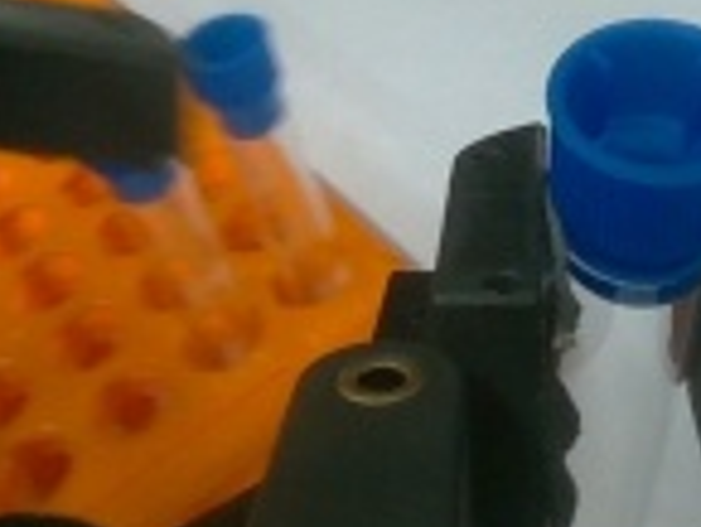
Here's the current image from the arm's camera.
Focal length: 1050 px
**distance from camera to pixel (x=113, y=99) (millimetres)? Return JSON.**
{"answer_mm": 155}

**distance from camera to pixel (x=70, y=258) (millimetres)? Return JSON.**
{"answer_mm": 259}

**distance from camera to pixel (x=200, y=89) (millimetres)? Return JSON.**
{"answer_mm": 192}

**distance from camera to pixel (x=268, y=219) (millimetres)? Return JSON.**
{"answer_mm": 219}

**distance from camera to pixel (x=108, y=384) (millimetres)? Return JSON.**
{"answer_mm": 230}

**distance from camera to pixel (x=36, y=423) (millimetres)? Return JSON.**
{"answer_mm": 228}

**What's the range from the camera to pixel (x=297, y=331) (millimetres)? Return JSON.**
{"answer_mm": 227}

